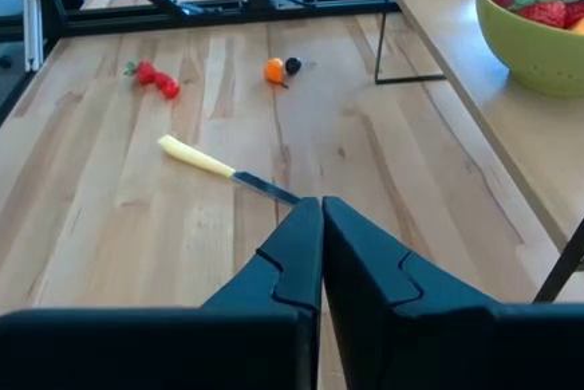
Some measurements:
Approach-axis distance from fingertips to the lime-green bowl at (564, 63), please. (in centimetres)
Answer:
19.8
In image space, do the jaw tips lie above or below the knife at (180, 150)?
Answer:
below
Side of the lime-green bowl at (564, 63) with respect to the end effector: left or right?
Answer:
right
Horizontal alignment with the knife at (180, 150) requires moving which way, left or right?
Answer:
left
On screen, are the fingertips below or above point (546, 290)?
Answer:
above
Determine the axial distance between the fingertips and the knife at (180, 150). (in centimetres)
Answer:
38.3
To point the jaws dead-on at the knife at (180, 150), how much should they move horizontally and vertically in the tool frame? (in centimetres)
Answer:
left by 13.7; down by 12.8
